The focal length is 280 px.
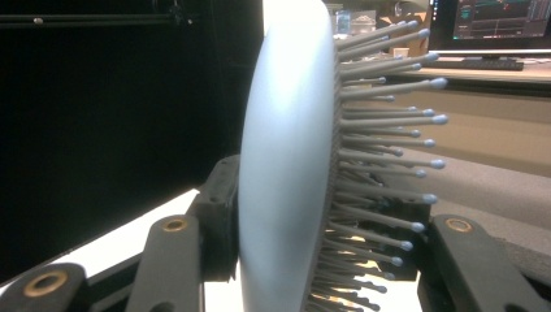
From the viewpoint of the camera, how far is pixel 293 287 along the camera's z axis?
0.215 feet

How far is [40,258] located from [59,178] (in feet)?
1.063

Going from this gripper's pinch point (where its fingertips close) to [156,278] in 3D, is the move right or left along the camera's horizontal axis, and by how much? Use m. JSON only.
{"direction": "left", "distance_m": 0.032}

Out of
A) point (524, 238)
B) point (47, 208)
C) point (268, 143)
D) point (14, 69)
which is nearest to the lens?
point (268, 143)

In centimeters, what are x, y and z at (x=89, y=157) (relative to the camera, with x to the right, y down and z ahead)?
(-76.1, 0.9, 114.8)

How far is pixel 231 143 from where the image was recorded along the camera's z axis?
1.621m

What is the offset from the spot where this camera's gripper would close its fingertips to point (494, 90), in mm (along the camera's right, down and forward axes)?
(635, -199, 710)

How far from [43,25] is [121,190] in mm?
691

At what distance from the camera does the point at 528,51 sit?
1349 millimetres

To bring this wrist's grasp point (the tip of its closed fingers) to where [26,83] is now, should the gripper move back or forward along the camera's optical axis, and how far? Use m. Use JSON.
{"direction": "forward", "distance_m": 0.844}

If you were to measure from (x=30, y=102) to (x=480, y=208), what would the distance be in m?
2.129

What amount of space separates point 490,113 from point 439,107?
0.214 meters

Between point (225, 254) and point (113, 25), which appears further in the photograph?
point (113, 25)

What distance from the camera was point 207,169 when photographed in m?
1.621

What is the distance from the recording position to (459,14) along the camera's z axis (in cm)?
146.7

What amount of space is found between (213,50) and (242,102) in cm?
29.3

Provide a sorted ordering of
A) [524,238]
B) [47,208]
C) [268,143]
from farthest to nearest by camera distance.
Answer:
[524,238]
[47,208]
[268,143]

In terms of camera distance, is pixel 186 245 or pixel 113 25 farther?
pixel 113 25

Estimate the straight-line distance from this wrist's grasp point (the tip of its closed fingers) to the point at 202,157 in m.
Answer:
1.524

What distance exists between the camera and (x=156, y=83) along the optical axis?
50.93 inches

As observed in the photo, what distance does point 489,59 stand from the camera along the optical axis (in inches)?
56.51

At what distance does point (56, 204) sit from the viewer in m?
1.097

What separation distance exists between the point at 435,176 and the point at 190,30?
176.1 cm

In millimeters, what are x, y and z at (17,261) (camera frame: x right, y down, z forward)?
(-959, 395, 1047)

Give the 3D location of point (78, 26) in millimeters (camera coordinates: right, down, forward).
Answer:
(-725, -477, 1035)

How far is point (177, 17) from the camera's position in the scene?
125.8cm
